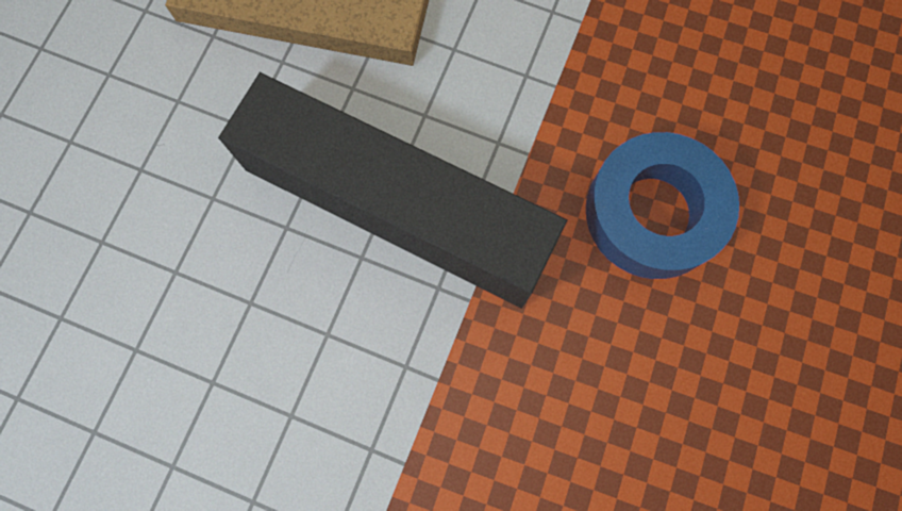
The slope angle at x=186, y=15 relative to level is 90 deg.
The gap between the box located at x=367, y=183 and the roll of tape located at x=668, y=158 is 17 millimetres.
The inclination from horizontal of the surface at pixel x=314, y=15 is 0 deg.
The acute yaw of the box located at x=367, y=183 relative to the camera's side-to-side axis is 27 deg.
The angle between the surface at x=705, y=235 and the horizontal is 0 deg.
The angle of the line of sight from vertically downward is 13 deg.
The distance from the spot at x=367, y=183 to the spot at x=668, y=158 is 128 millimetres.
